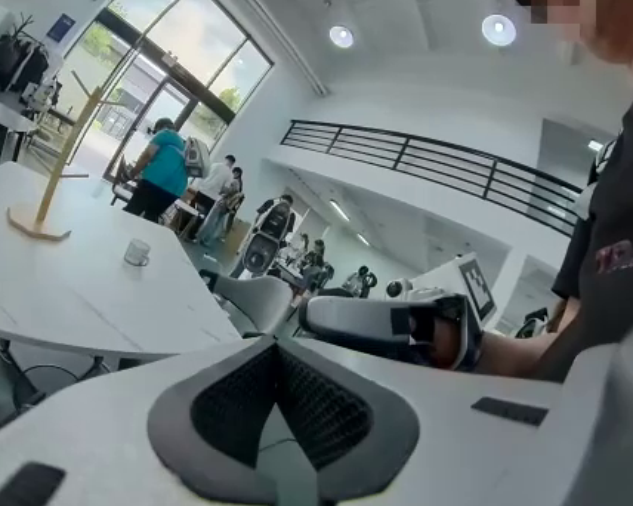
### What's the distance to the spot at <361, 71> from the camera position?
Approximately 4.42 m.

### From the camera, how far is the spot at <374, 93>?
Approximately 4.16 m.

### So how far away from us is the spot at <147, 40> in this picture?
Approximately 2.17 m.

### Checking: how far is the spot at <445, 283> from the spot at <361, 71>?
Approximately 6.15 m.

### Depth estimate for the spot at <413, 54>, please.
Approximately 3.53 m.

